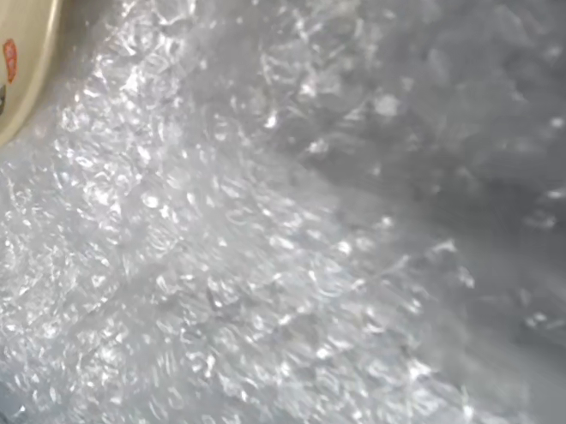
nearer the camera, pixel (x=69, y=82) or pixel (x=394, y=61): pixel (x=394, y=61)
viewer distance to pixel (x=42, y=301): 191 mm
pixel (x=33, y=64) z-depth: 123 mm
